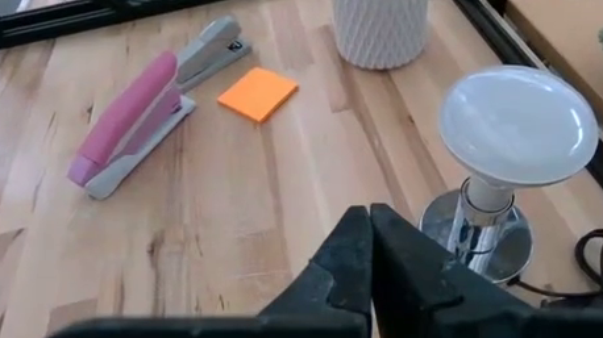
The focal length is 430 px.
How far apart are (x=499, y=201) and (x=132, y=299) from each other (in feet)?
1.07

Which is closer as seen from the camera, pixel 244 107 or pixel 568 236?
pixel 568 236

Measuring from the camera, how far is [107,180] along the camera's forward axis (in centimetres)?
47.2

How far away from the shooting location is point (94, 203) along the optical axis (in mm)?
483

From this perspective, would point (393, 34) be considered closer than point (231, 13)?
Yes

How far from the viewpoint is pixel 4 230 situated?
0.48m

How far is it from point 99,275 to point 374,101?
347 millimetres

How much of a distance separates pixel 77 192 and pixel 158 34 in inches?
11.90

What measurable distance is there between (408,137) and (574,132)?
0.24 meters

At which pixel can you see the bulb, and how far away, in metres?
(515,122), 0.248 metres

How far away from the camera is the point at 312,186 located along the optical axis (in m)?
0.45

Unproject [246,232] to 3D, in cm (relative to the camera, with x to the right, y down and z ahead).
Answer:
(-5.3, 6.2, 42.8)

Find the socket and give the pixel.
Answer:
[477,233]

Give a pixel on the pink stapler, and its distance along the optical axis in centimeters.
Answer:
(131, 121), 47.3 centimeters

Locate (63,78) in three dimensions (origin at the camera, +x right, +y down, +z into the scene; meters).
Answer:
(-0.347, -0.134, 0.646)

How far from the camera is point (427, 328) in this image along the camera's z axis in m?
0.06

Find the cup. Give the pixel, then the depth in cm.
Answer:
(379, 4), 46.6 cm

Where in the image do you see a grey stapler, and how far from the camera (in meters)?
[208,51], 0.571 meters

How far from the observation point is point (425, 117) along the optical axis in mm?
482

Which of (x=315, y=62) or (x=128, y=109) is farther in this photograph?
(x=315, y=62)

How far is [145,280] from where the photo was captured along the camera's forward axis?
413 millimetres

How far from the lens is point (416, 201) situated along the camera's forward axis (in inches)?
16.41
